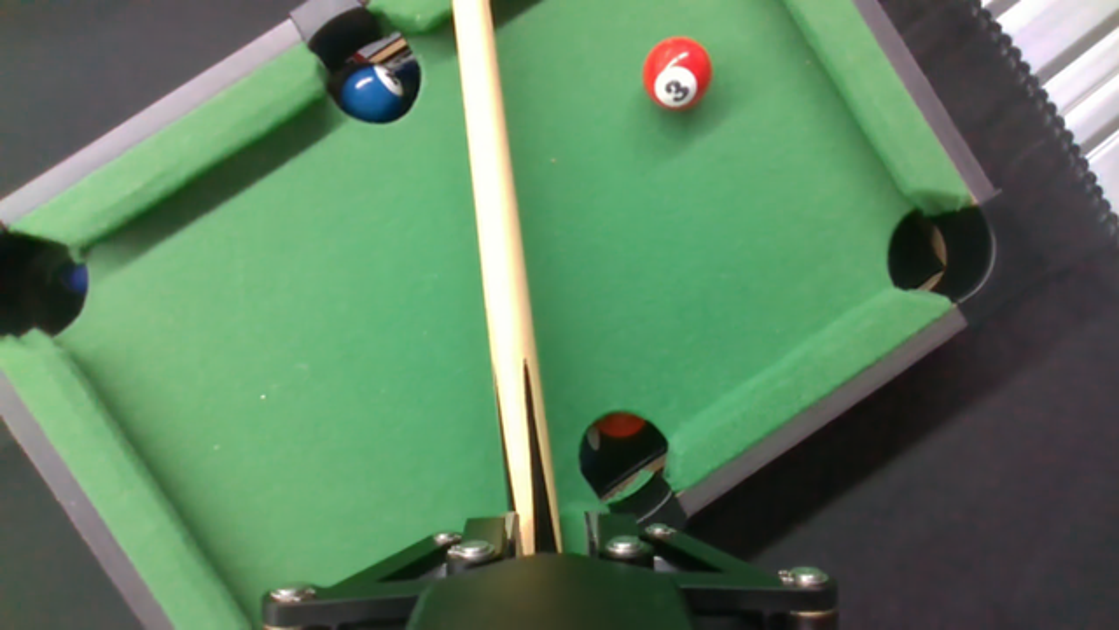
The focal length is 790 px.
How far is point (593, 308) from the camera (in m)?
0.303
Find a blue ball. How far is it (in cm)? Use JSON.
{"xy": [371, 91], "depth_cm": 29.9}
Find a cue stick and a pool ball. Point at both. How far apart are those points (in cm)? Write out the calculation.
Cue stick: pixel (499, 263), depth ≈ 27.5 cm
Pool ball: pixel (677, 74), depth ≈ 28.1 cm
Gap in the image plane ≈ 9.2 cm
Depth gap = 28.1 − 27.5 = 0.6 cm
Distance = √(gap in the image plane² + depth gap²) = √(9.2² + 0.6²) = 9.2 cm
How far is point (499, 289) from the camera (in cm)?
27.4
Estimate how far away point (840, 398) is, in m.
0.292
